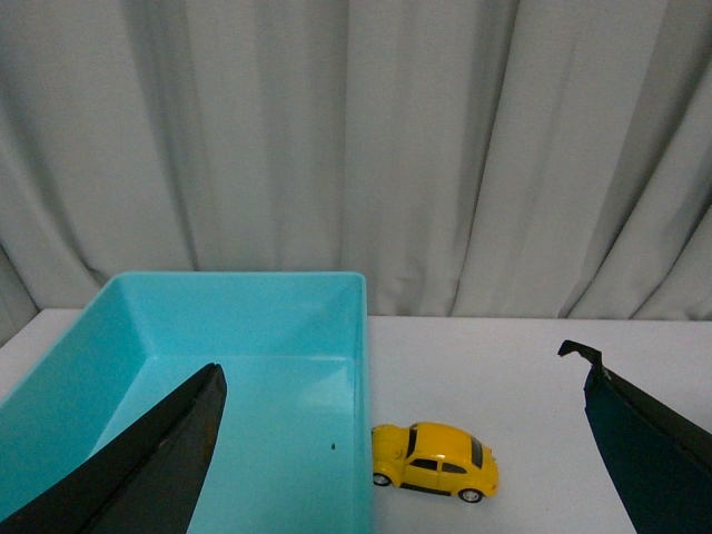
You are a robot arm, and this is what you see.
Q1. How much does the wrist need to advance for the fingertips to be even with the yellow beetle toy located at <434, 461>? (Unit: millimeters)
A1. The forward offset of the yellow beetle toy located at <434, 461> from the gripper's fingertips along the gripper's pointing direction is 140mm.

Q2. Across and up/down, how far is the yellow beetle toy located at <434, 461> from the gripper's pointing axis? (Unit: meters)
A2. In the gripper frame, pointing the fingers straight at the yellow beetle toy located at <434, 461> calls for a shift of 0.051m right and 0.219m down.

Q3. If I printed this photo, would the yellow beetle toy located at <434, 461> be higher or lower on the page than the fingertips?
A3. In the photo, the yellow beetle toy located at <434, 461> appears lower than the fingertips.

